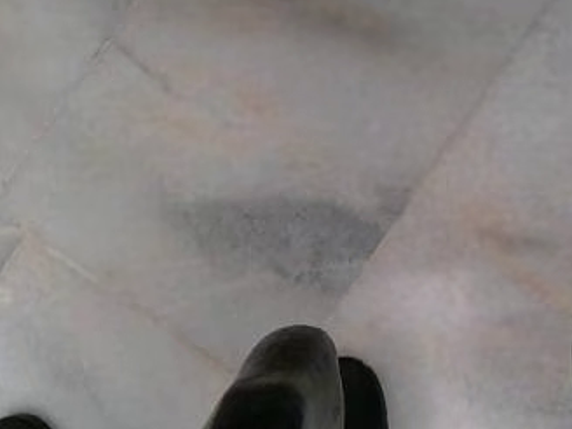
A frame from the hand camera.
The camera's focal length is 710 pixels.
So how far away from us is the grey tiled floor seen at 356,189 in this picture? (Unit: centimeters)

Estimated at 64.9 centimeters.

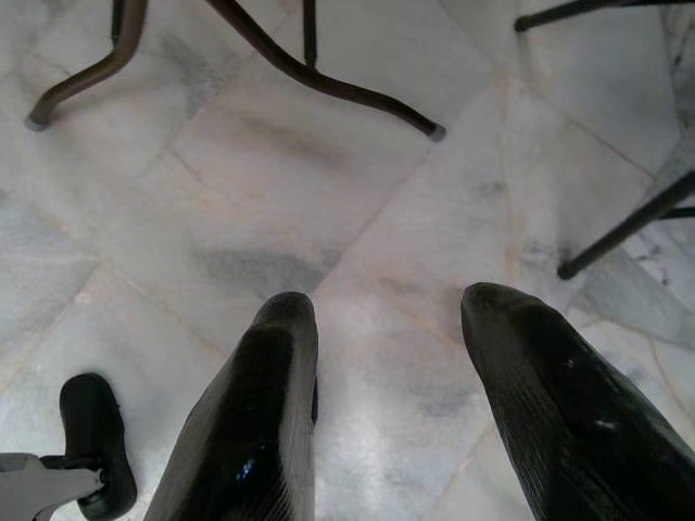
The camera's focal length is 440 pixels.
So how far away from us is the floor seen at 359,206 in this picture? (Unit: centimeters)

Estimated at 68.3 centimeters.

